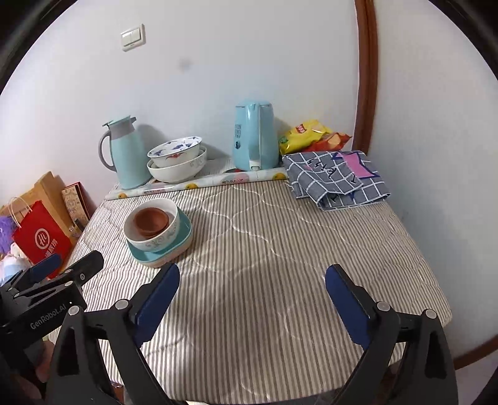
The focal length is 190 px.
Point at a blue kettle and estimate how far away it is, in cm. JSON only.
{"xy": [255, 137], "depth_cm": 44.5}
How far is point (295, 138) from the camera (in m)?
0.568
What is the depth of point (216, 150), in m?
0.667
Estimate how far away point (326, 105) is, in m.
0.589
